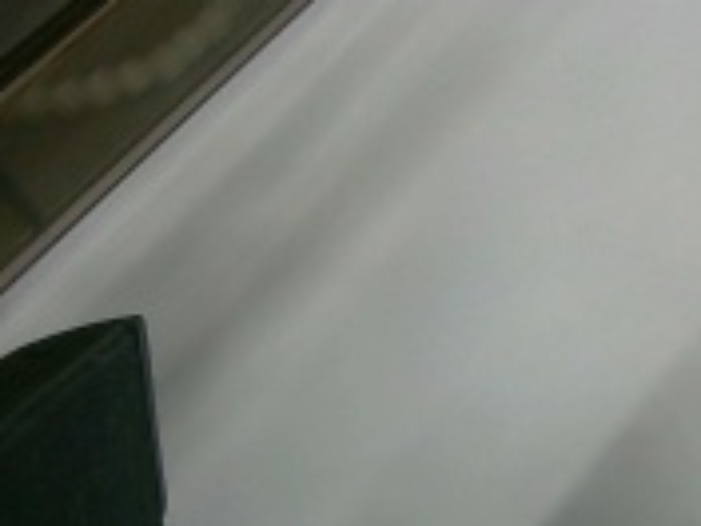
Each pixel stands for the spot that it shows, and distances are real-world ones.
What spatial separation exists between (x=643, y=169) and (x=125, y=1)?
0.303 feet

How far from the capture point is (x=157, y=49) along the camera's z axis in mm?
149

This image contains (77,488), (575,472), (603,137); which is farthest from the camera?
(603,137)

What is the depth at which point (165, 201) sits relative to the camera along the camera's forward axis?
0.519 ft

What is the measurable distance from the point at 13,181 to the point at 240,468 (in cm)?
5.5

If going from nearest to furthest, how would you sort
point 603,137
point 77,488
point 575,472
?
point 77,488 → point 575,472 → point 603,137

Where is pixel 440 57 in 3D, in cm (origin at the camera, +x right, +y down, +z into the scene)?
(1.8, -4.0, 17.0)

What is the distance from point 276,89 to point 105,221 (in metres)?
0.04

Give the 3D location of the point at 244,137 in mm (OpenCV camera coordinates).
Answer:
(-18, -22, 163)

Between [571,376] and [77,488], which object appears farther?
[571,376]

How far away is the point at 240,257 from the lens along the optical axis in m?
0.15

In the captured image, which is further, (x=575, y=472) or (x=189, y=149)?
(x=189, y=149)

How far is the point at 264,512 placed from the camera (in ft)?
0.44

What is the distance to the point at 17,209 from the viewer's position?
0.15m

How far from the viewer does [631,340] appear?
14.4cm

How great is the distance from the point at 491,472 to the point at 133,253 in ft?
0.23

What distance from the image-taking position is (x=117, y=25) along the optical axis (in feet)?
0.46

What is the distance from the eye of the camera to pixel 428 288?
15.0cm

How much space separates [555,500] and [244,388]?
5.3 centimetres

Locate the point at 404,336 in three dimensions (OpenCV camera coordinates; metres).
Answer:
(0.009, 0.013, 0.146)

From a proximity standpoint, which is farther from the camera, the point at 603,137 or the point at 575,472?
the point at 603,137

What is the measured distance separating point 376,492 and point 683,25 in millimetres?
113

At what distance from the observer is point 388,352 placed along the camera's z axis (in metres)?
0.14
